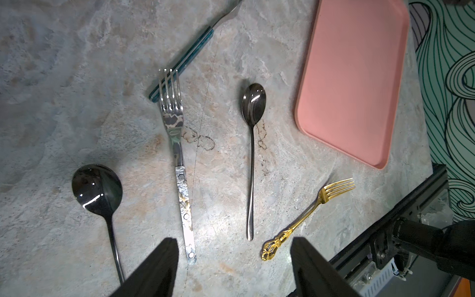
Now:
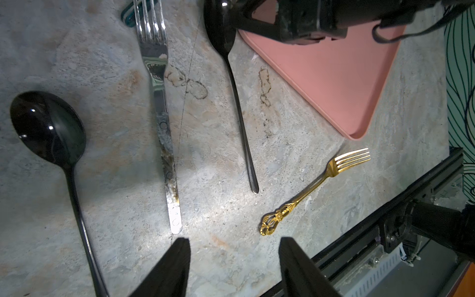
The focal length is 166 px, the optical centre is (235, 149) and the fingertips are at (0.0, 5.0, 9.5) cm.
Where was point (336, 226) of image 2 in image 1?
[330, 247]
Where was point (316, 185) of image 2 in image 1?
[309, 212]
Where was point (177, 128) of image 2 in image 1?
[191, 176]
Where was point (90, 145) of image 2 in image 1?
[124, 196]
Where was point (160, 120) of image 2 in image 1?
[179, 172]
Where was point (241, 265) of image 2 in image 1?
[246, 288]
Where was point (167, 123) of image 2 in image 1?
[184, 174]
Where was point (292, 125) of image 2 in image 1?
[285, 162]
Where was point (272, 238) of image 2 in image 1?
[272, 262]
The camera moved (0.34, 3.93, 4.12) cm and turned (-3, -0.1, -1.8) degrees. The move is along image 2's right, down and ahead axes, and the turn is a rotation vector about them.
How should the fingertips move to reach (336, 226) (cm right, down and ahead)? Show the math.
Match in image 1: (330, 247)
Lens distortion: small, but non-square pixels can throw off triangulation
Depth by eye: about 27.3 cm
Right of the camera: about 16.7 cm
Down from the camera: about 11.8 cm
Offset = (right, down, depth) - fingertips = (16.7, 11.8, 27.3) - (0.0, 5.0, 9.5) = (16.7, 6.8, 17.8) cm
Would closing now pinch that exact spot? no
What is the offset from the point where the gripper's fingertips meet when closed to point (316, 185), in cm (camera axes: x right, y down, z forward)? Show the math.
Match in image 1: (309, 212)
Lens distortion: small, but non-square pixels can throw off triangulation
Depth by eye: about 24.3 cm
Right of the camera: about 11.9 cm
Down from the camera: about 4.9 cm
Offset = (right, down, depth) - fingertips = (11.9, 4.9, 24.3) - (0.0, 5.0, 9.5) = (11.9, -0.1, 14.8) cm
Would closing now pinch that exact spot? no
